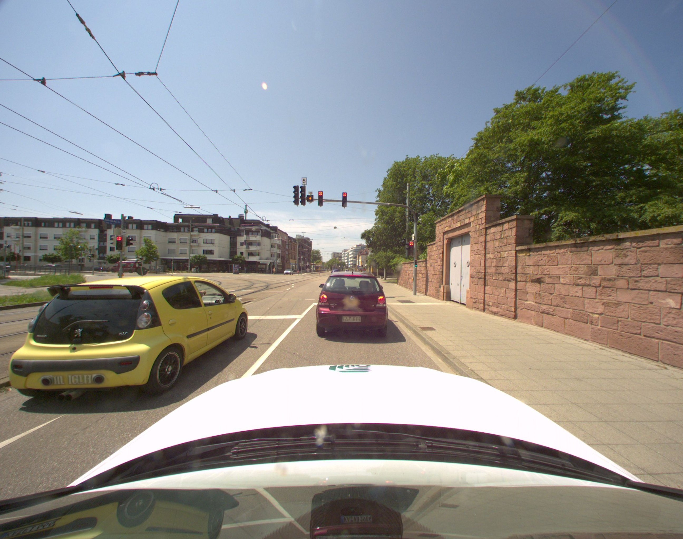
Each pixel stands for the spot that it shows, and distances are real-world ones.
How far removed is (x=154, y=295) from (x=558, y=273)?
7445mm

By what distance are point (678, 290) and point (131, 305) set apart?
7.30 meters

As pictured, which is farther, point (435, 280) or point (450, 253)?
point (435, 280)

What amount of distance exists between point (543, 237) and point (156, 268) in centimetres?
6932

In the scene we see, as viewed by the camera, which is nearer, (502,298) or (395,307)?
(502,298)

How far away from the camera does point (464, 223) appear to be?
9.95m

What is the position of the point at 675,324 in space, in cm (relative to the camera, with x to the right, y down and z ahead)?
(461, 77, 357)

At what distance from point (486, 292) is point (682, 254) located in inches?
192

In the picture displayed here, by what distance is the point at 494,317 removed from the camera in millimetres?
7518

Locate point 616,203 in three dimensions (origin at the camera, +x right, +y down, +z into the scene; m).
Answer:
(11.81, -2.76, 11.16)

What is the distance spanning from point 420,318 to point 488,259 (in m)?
3.14

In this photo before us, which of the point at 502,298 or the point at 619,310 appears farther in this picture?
the point at 502,298

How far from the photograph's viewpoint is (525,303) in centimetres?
657

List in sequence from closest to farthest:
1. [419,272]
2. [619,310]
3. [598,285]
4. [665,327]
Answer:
1. [665,327]
2. [619,310]
3. [598,285]
4. [419,272]

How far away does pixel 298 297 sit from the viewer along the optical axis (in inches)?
530

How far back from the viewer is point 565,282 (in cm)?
541

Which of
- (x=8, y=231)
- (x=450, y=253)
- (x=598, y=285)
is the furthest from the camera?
(x=8, y=231)

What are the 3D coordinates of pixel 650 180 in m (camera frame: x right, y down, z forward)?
(14.99, -4.25, 12.58)

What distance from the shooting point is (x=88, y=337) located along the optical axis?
3.03 m

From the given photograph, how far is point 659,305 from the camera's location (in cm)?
377

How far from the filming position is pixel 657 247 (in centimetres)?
379

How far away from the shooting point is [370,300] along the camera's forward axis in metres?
5.49

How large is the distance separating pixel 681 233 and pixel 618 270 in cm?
97
